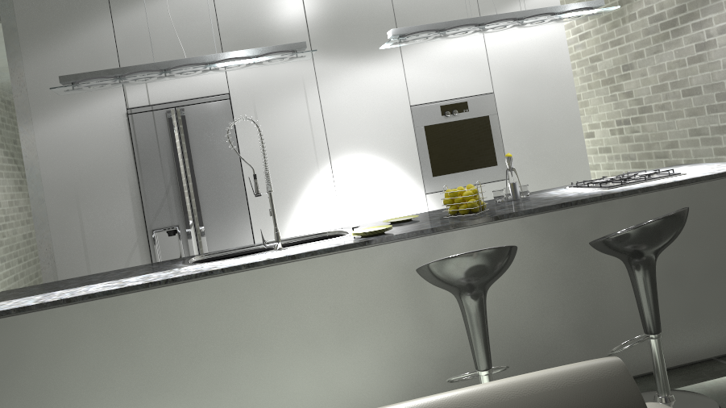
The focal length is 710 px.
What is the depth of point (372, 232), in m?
3.75
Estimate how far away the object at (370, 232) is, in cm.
375.8
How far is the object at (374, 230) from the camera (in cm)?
375.9
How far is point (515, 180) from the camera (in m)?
4.28
